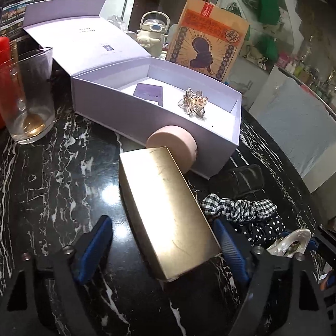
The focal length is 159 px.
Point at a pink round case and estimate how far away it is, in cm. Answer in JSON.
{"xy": [175, 147], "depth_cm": 14.2}
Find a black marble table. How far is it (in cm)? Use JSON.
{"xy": [59, 186], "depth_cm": 13.2}
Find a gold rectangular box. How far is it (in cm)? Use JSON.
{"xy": [165, 207], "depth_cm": 10.5}
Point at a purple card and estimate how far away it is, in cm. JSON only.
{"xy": [149, 93], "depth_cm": 24.0}
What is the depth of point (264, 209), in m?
0.136
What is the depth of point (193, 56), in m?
0.280
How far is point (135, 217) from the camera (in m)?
0.115
